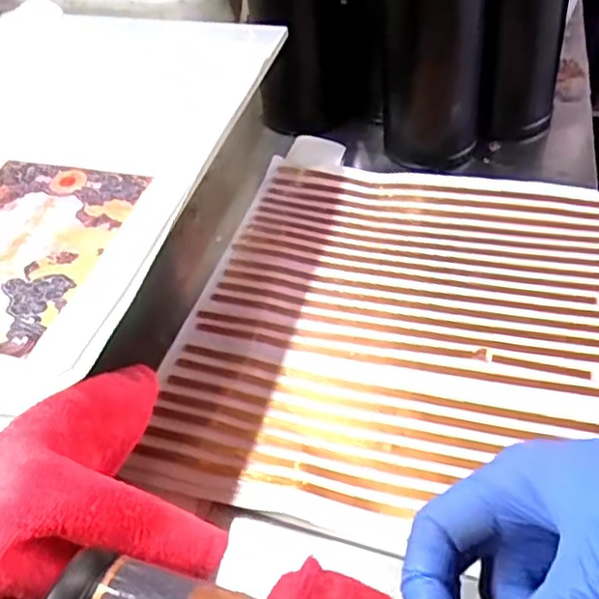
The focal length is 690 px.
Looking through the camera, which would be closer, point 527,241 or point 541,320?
point 541,320

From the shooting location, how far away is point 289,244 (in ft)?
1.74

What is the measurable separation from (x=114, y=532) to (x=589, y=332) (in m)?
0.32

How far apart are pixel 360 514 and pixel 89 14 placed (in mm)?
466

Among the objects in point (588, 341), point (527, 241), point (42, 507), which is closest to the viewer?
point (42, 507)

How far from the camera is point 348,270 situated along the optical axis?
50.4 centimetres

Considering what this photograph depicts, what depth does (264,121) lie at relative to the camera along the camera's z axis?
2.169 ft

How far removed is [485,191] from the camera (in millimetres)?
534

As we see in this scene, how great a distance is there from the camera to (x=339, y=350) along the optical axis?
449 millimetres

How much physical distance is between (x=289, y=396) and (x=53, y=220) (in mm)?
173

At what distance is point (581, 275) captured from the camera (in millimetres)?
474

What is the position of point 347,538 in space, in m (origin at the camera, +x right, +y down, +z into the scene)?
(0.025, 0.123, 0.363)

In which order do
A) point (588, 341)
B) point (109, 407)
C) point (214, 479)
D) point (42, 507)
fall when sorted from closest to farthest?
point (42, 507) → point (109, 407) → point (214, 479) → point (588, 341)

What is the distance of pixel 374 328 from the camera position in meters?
0.46

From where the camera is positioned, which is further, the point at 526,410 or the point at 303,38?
the point at 303,38

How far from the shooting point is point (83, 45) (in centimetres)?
55.8

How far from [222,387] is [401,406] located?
0.11 metres

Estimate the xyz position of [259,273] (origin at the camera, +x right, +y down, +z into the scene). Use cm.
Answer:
(-2.9, -1.9, 50.4)

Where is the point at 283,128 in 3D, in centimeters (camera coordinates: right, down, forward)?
(-1.6, -16.6, 66.3)

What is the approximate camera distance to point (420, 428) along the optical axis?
15.78 inches

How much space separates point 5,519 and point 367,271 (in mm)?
322

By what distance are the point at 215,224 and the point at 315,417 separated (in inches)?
8.78

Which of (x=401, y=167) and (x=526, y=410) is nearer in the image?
(x=526, y=410)
